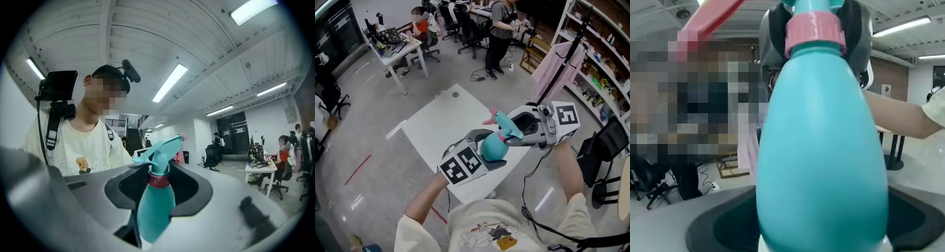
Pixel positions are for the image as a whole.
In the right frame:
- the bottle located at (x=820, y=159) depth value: 0.06 m
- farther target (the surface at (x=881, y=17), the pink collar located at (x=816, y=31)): the surface at (x=881, y=17)
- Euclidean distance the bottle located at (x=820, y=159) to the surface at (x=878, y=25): 3.70 m
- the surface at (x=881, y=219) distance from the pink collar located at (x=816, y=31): 0.13 m
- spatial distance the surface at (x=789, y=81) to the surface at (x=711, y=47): 3.30 m
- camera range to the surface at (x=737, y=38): 2.52 m
